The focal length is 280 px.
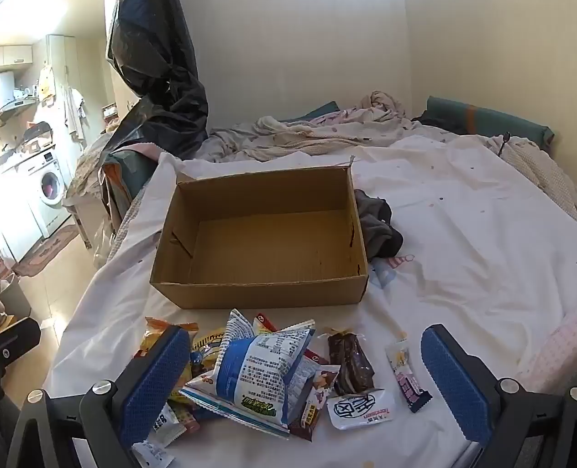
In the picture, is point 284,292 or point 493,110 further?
point 493,110

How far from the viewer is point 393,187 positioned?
67.8 cm

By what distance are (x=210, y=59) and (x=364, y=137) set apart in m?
1.232

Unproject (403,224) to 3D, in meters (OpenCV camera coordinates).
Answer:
(0.226, -0.021, 0.525)

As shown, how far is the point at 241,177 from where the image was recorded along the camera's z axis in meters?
0.430

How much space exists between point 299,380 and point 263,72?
6.023 ft

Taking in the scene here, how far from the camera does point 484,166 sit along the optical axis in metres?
0.668

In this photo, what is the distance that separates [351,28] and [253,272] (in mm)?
1844

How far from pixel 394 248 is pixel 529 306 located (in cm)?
24.8

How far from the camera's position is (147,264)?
20.59 inches

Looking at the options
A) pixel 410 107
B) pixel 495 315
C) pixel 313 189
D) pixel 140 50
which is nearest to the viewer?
pixel 495 315

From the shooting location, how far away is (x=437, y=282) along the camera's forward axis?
15.13 inches

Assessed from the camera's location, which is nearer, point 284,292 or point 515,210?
point 284,292

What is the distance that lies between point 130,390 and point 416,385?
0.281 meters

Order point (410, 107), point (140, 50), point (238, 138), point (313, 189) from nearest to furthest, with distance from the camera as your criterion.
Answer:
point (313, 189) < point (140, 50) < point (238, 138) < point (410, 107)

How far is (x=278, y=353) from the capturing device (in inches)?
8.68

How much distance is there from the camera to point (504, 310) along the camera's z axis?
296 mm

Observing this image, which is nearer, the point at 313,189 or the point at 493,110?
the point at 313,189

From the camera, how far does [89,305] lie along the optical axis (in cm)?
42.3

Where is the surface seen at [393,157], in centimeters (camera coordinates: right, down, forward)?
(34.5, -25.8, 86.5)

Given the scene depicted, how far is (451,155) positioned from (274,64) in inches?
52.91

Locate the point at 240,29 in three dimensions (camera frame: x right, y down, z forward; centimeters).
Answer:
(-33.2, -133.0, 145.4)

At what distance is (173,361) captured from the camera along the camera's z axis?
91 millimetres
